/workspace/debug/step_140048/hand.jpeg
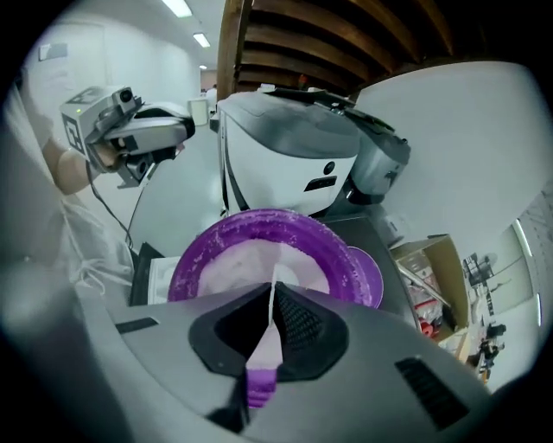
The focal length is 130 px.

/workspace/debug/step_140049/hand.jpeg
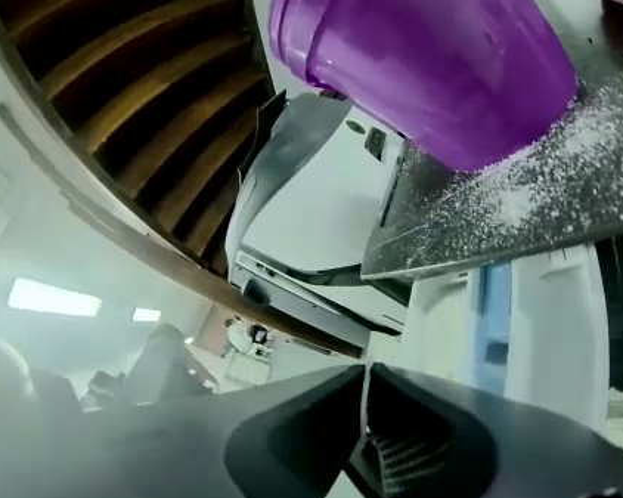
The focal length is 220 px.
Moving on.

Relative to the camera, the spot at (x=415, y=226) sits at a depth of 7.0 inches.
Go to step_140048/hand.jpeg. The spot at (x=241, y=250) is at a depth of 6.0 inches.
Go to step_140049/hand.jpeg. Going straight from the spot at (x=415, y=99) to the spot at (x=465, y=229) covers 3.6 inches.
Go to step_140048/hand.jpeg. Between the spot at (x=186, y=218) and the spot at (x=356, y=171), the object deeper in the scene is the spot at (x=186, y=218).
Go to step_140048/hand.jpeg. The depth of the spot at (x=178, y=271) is 3.8 inches.
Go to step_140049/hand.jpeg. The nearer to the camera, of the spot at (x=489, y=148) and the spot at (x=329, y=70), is the spot at (x=489, y=148).
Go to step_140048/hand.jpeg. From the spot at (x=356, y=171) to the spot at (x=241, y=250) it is 35.0 inches.
